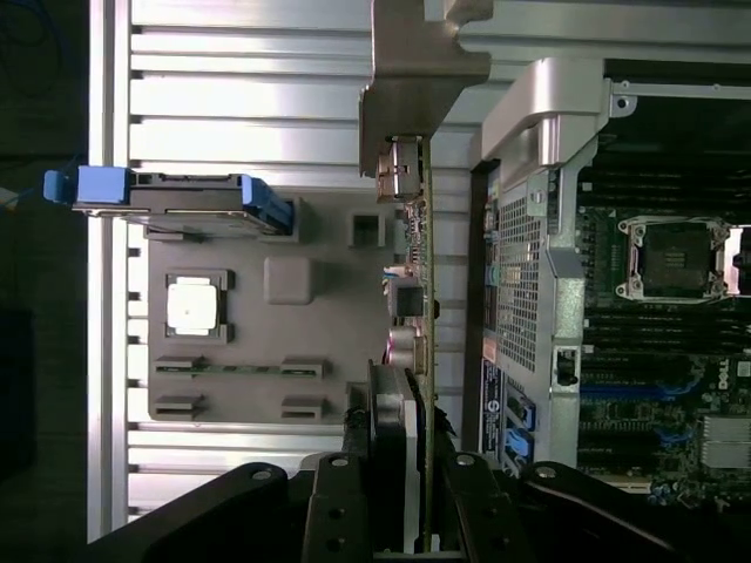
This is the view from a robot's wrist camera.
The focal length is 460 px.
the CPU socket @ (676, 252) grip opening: 82 millimetres
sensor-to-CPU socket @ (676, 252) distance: 397 millimetres
